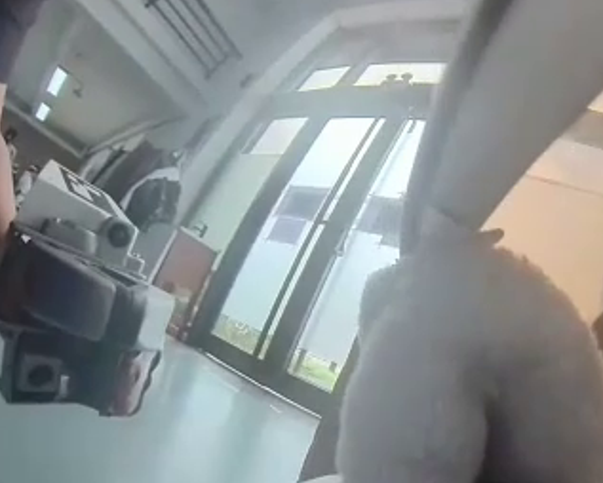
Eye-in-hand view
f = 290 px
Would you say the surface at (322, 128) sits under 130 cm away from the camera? no
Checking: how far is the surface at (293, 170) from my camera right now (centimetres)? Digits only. 274.2
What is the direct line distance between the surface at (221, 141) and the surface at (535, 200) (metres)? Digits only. 3.137
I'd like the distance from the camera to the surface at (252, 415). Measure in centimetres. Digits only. 116.6
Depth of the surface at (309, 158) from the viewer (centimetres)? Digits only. 274.9
